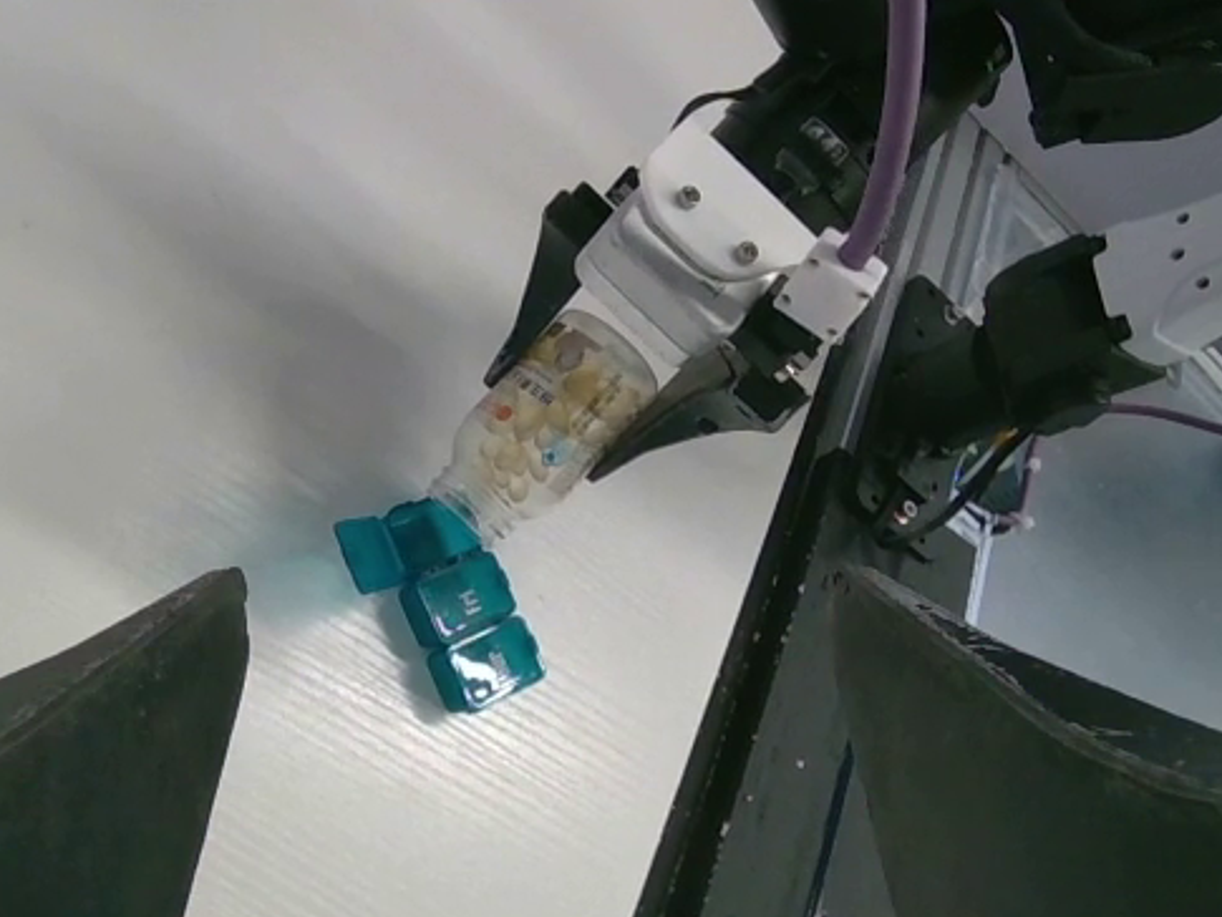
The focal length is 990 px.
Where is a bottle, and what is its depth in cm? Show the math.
Pixel: (537, 429)
Opposite edges: (495, 388), (588, 470)
Size in the image = sqrt((588 - 495)**2 + (470 - 388)**2) = 124 px
True size ~ 4.7 cm
Depth = focal length * true size / size in the image = 990 * 4.7 / 124 = 37.5 cm
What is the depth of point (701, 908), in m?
0.43
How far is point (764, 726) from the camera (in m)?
0.48
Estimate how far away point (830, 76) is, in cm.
29.7
